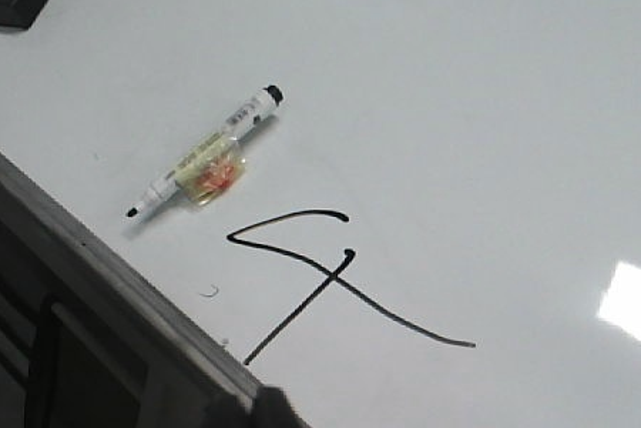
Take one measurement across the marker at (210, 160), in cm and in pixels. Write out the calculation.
Physical span ≈ 3.4 cm
Endpoints: (197, 145), (230, 184)
Apparent span = √((230 − 197)² + (184 − 145)²) = 51 px
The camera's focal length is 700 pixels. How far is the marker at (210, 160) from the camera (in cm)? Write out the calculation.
Distance from the camera = focal length × physical span ÷ apparent span = 700 × 3.4 ÷ 51 = 46.7 cm
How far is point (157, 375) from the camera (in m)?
0.517
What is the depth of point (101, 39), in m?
0.587
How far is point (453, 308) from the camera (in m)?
0.377
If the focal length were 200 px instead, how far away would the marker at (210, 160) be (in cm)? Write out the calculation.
Distance from the camera = focal length × physical span ÷ apparent span = 200 × 3.4 ÷ 51 = 13.3 cm
